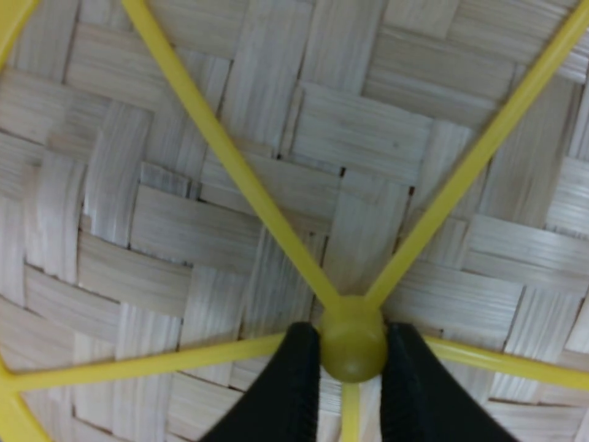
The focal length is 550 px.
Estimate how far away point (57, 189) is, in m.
0.120
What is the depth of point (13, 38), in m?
0.114
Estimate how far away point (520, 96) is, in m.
0.109
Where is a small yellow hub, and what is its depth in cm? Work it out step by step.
Location: (354, 348)
Opposite edges: (352, 296), (355, 382)
Apparent size = sqrt((355 - 352)**2 + (382 - 296)**2) = 86 px
Real size ~ 1.8 cm
Depth = focal length * real size / apparent size = 550 * 1.8 / 86 = 11.5 cm
